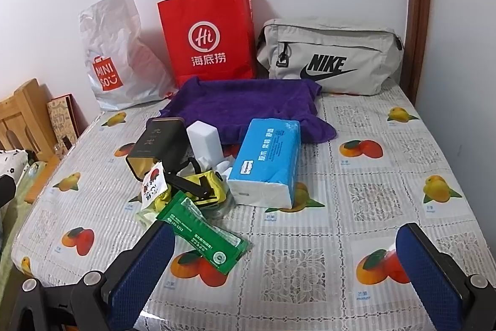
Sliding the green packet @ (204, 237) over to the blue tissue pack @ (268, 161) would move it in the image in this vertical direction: up.
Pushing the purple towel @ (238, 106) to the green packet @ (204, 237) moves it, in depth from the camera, closer
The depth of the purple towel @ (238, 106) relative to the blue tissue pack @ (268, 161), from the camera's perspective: farther.
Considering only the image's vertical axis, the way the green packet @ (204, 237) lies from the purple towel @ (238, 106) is down.
